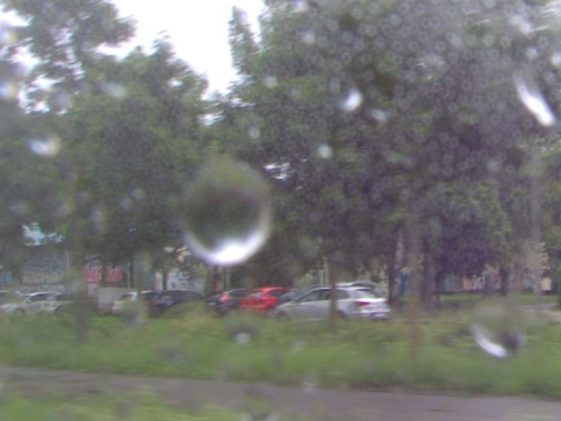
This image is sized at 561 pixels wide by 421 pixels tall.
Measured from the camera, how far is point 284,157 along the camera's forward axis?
24014mm

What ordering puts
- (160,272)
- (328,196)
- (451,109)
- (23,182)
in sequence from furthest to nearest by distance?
(160,272) → (328,196) → (23,182) → (451,109)

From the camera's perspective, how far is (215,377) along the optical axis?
13.8 m

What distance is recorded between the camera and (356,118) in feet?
43.7

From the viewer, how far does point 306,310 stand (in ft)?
93.7

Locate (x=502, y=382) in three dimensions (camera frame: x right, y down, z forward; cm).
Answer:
(281, 210, 1025)

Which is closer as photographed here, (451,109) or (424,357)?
(451,109)

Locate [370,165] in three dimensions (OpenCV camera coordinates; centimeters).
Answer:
(239, -116, 2219)

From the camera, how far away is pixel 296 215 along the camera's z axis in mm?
22483

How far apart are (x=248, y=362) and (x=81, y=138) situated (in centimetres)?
764

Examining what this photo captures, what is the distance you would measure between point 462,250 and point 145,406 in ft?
114

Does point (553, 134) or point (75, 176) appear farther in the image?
point (75, 176)

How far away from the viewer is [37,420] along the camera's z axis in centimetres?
893

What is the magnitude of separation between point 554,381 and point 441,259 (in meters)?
33.5

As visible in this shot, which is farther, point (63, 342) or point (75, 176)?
point (63, 342)

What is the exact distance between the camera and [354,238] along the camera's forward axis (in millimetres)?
23538

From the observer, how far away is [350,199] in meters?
21.8

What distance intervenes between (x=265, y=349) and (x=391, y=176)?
9538 millimetres

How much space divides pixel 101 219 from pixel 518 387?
23590mm

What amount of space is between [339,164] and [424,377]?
10.9 m

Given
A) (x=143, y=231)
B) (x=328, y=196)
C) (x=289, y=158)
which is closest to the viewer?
(x=328, y=196)

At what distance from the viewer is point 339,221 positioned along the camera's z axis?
2342 centimetres

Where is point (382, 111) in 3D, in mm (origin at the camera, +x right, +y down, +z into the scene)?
(1635, -1513, 13422)
